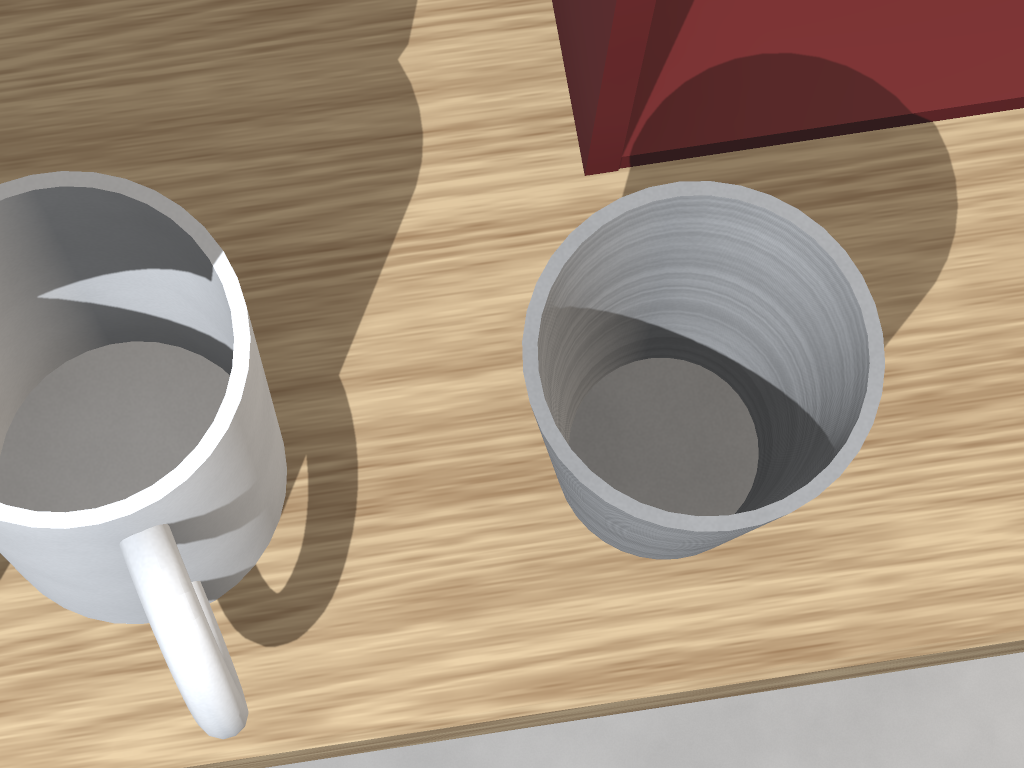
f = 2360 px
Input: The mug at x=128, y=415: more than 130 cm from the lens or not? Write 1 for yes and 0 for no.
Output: 0
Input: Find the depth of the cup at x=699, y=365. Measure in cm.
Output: About 54.1 cm.
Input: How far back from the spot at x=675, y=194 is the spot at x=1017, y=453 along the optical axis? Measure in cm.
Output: About 7.8 cm.
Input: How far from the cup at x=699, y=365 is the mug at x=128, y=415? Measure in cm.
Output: About 13.1 cm.
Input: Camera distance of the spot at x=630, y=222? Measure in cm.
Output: About 46.9 cm.
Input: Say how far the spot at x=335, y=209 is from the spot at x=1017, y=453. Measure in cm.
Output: About 16.8 cm.
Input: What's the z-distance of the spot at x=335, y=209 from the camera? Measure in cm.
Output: About 55.2 cm.
